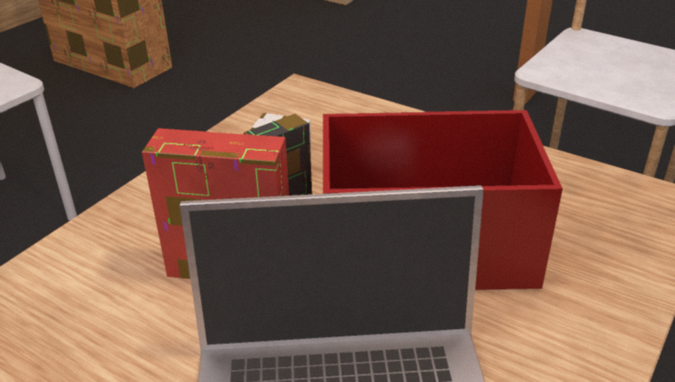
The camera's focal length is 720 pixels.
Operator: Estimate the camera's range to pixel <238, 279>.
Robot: From the viewpoint of this photo, pixel <238, 279> is 85.8 cm away.
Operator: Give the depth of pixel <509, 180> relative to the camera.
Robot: From the lens, pixel <509, 180> is about 112.9 cm away.
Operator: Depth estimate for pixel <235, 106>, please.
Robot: Pixel <235, 106> is at a depth of 280.7 cm.
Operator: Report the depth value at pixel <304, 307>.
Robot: In this image, the depth of pixel <304, 307> is roughly 88.4 cm.
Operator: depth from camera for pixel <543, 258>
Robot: The depth of pixel <543, 258> is 97.1 cm.
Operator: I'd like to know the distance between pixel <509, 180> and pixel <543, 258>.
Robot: Measured point to point, pixel <509, 180> and pixel <543, 258> are 19.2 cm apart.
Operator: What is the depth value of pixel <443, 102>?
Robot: Pixel <443, 102> appears at a camera distance of 281.2 cm.
